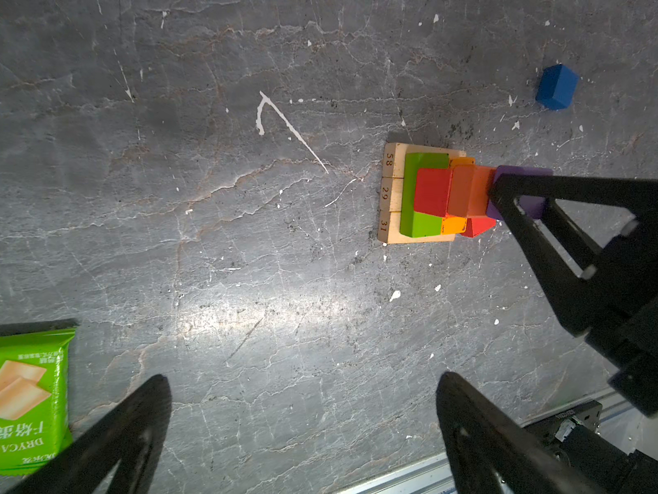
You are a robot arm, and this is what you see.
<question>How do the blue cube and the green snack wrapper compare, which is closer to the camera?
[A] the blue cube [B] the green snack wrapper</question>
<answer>B</answer>
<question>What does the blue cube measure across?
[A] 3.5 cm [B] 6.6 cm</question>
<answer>A</answer>
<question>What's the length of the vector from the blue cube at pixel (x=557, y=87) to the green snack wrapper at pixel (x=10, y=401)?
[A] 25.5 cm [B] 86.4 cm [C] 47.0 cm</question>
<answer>C</answer>
